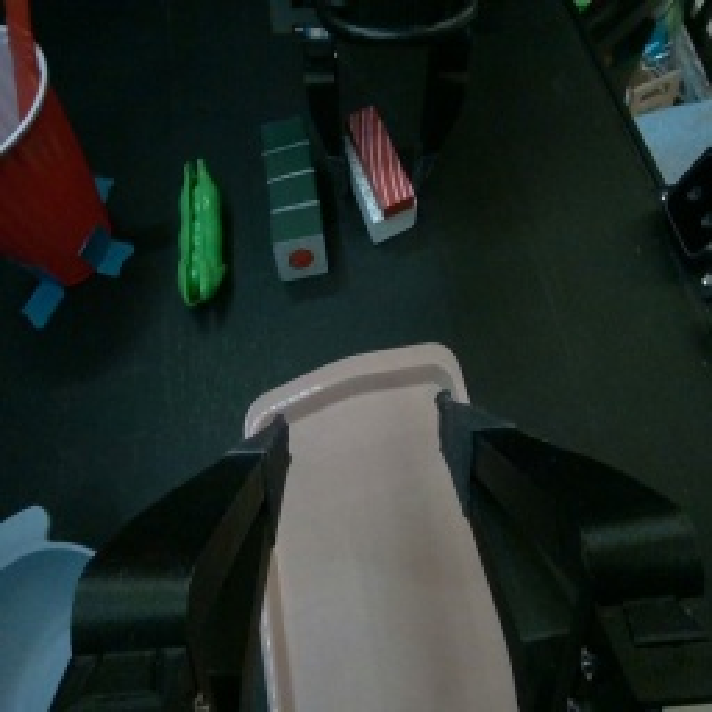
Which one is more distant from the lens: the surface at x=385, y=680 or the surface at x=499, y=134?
The surface at x=499, y=134
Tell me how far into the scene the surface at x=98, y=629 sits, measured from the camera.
0.068 m
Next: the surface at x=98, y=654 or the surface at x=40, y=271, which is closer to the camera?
The surface at x=98, y=654
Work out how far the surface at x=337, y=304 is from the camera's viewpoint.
0.327 m
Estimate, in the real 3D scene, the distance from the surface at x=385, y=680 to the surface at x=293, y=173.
0.258 m
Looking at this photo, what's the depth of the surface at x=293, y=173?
0.319 m
